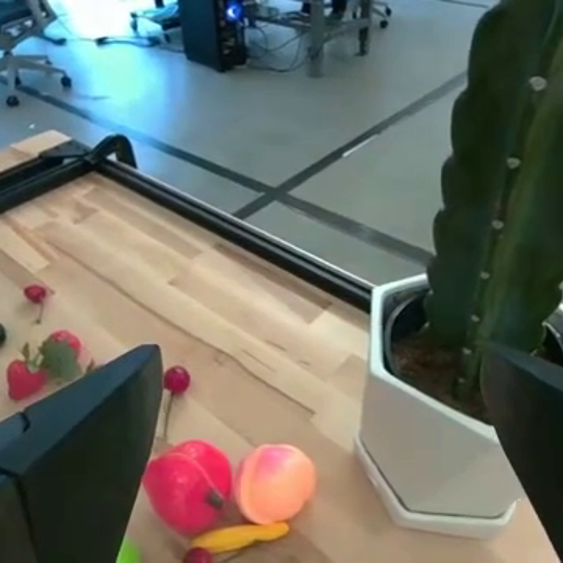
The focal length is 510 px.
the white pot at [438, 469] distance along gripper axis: 14.5cm.
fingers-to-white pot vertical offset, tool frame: Down by 15.6cm.
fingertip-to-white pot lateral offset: Right by 7.8cm.
